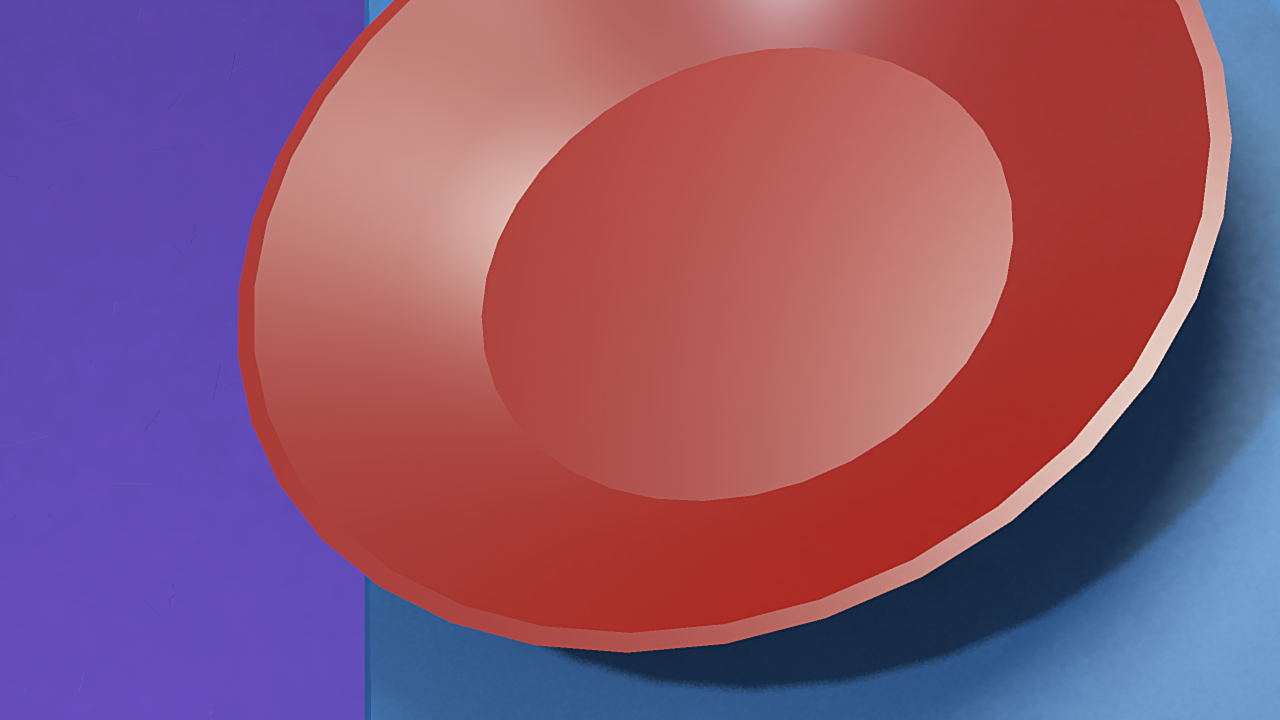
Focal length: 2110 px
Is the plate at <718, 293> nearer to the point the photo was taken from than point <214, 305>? yes
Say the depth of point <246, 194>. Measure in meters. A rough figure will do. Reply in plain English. 1.58 m from the camera.
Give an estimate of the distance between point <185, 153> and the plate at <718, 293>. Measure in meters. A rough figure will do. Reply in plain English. 1.34 m
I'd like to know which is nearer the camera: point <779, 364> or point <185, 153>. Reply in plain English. That's point <779, 364>.
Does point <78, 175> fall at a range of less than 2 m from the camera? yes
